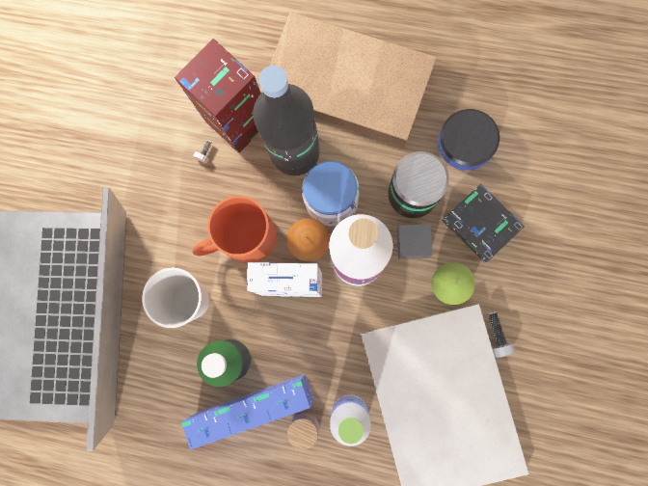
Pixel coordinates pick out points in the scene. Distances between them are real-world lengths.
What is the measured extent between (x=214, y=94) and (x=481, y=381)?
0.533m

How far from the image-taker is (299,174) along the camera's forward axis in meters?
0.989

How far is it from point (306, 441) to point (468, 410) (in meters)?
0.231

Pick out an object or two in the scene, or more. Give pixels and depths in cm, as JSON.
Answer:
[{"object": "box", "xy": [444, 401], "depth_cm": 93.0}, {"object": "can", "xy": [418, 184], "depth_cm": 87.8}, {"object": "mug", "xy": [239, 230], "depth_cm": 98.6}]

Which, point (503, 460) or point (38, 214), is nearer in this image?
point (503, 460)

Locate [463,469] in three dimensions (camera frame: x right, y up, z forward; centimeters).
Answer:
(19.2, -31.2, 91.9)

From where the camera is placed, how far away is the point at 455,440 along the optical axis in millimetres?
924

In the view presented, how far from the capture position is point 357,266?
0.767 metres

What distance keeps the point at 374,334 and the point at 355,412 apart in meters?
0.147

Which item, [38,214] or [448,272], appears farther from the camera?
[38,214]

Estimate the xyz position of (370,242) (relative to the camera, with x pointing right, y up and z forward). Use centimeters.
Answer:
(4.8, 0.1, 67.8)

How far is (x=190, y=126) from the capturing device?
1.012 m

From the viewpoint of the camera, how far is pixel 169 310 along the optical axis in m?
0.945

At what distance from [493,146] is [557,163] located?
108 mm

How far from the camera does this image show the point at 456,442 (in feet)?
3.029

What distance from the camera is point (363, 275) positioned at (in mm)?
785

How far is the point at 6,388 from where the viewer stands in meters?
0.961
